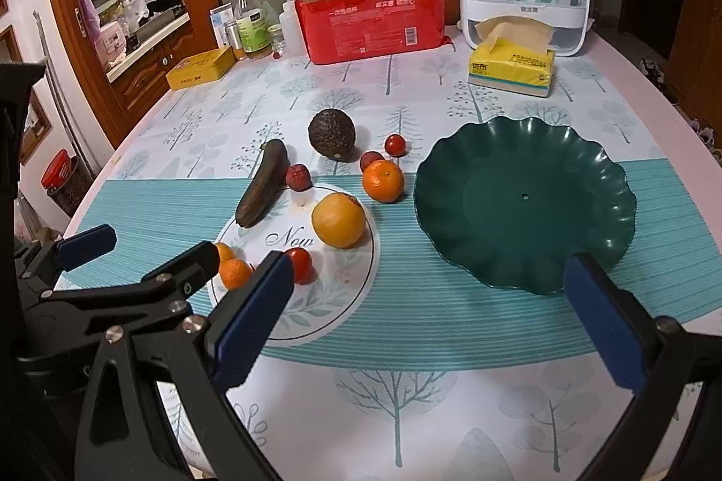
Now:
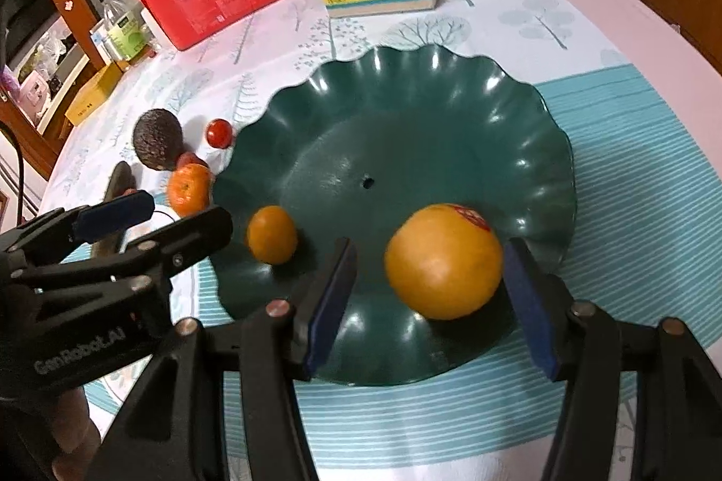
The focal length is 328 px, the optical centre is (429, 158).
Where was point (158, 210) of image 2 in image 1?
[322, 186]
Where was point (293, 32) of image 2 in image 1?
[438, 86]
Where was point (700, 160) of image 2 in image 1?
[699, 220]
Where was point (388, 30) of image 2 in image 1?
[516, 106]
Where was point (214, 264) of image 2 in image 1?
[418, 228]
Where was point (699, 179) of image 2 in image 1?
[697, 230]
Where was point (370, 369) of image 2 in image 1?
[533, 290]
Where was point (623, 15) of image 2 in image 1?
[667, 124]
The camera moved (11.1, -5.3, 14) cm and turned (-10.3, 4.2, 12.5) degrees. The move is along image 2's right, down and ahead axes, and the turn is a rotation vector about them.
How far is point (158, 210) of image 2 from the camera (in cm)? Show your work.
In image 1: (322, 186)
Lens distortion: too large to triangulate
Depth by eye ≈ 23.2 cm
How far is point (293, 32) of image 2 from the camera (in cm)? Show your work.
In image 1: (438, 86)
Lens distortion: too large to triangulate
Depth by eye ≈ 36.7 cm
